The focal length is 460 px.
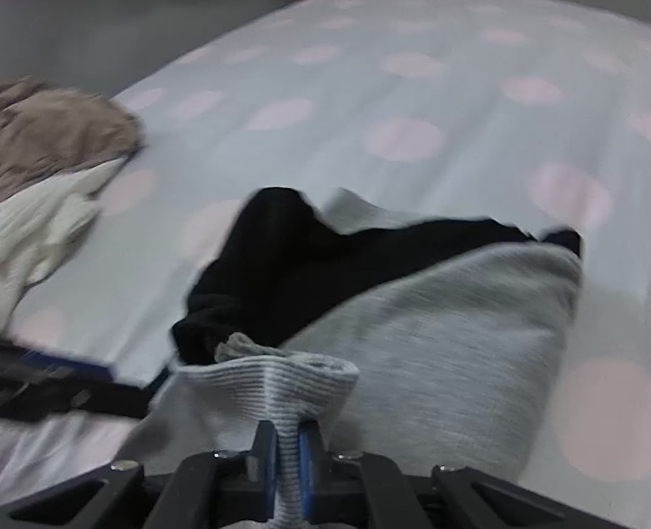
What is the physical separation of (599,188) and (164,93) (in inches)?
23.38

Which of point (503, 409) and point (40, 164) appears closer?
point (503, 409)

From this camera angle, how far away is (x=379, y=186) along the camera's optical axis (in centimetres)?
35.7

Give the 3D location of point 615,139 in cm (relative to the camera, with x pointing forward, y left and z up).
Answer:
(36.6, -27.1, 12.3)

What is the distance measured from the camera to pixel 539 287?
0.222 m

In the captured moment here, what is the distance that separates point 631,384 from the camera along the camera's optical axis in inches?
8.02

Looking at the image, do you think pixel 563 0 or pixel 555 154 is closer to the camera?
pixel 555 154

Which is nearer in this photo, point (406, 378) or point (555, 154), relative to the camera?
point (406, 378)

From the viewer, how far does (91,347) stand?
0.958 ft

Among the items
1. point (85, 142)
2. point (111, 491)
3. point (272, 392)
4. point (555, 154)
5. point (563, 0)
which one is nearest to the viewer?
point (111, 491)

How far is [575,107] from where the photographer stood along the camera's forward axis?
41.4 cm

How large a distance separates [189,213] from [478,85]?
33.0 cm

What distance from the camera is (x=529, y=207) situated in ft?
1.026

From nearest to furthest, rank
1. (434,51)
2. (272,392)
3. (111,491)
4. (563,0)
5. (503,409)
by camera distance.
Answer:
(111,491)
(272,392)
(503,409)
(434,51)
(563,0)

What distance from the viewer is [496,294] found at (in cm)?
22.2

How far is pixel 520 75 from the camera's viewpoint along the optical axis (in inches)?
18.91

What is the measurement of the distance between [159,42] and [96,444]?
1.644 metres

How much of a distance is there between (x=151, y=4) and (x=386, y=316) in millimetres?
1657

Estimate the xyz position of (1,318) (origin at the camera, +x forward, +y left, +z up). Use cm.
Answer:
(32.8, 27.5, -3.9)

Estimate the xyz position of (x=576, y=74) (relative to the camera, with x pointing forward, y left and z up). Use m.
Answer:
(0.475, -0.305, 0.236)

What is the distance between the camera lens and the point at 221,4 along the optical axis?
1641 millimetres

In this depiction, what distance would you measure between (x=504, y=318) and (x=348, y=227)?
0.115 metres

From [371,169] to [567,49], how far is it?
413mm
